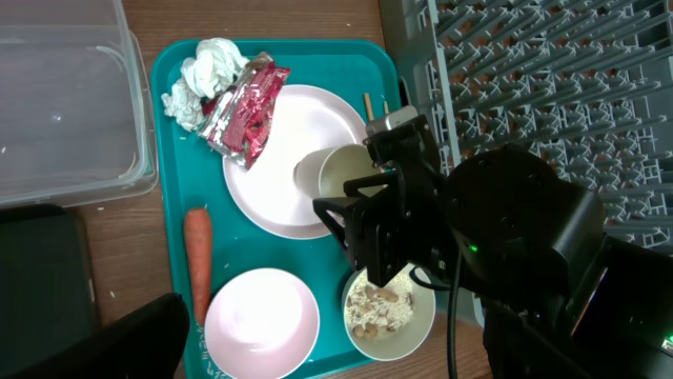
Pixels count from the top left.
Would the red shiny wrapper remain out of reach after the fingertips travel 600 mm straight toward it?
No.

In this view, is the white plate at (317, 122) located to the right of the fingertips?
No.

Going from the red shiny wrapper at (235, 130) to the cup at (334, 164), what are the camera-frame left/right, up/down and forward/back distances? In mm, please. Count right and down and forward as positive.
[+107, +39, -24]

